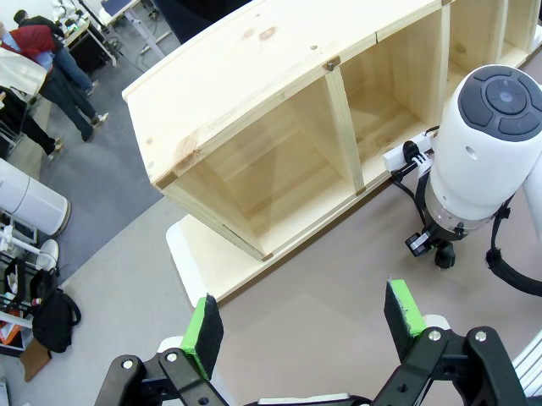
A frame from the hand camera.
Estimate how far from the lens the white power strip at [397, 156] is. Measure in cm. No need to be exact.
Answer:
38 cm
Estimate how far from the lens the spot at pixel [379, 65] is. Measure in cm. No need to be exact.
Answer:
50 cm
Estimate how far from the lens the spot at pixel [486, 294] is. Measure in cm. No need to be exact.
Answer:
41 cm
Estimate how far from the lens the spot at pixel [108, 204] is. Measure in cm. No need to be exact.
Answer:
219 cm
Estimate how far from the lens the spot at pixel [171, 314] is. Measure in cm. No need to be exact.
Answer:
161 cm
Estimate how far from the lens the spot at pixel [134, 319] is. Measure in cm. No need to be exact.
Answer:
168 cm
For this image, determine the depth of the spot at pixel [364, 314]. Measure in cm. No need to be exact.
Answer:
47 cm
